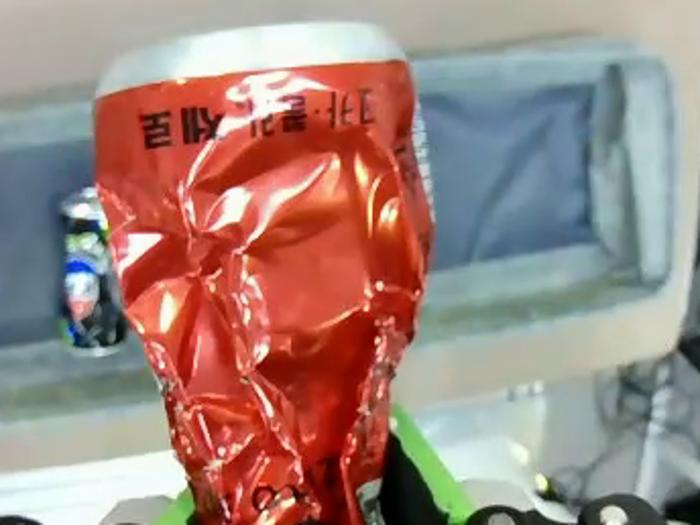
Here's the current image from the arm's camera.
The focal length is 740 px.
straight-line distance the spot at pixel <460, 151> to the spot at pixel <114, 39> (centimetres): 29.7
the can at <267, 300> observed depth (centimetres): 10.2
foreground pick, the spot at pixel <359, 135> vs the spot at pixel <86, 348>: spot at pixel <359, 135>
